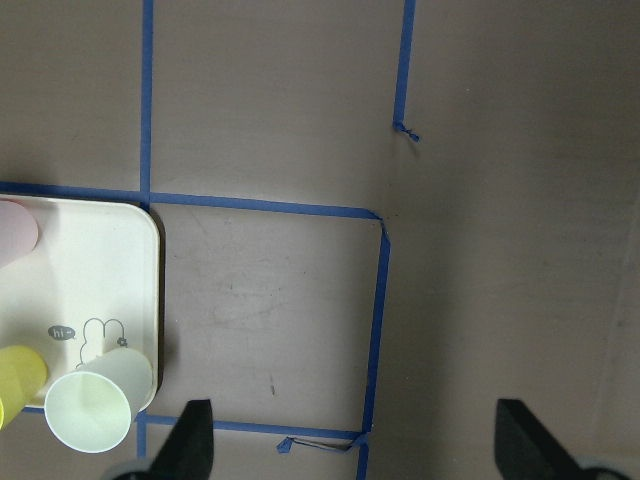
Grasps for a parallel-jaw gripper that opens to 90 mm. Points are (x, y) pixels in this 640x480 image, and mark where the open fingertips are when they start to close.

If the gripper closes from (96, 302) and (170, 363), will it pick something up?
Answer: No

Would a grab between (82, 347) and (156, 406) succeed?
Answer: Yes

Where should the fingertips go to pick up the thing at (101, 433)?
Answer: [[65, 364], [139, 428]]

